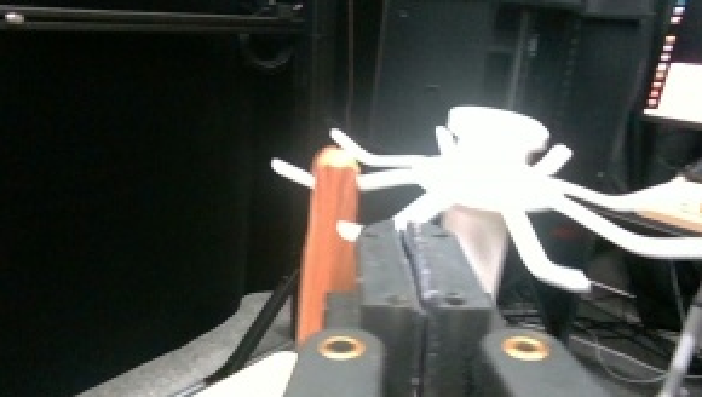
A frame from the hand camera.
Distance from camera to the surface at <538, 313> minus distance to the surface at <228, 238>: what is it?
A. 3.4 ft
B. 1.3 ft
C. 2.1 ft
B. 1.3 ft
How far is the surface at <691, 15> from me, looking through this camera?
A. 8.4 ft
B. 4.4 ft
B. 4.4 ft
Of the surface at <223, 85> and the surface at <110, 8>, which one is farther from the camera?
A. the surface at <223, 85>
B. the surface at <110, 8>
A. the surface at <223, 85>
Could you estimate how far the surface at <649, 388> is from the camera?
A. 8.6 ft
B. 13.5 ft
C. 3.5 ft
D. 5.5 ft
D. 5.5 ft
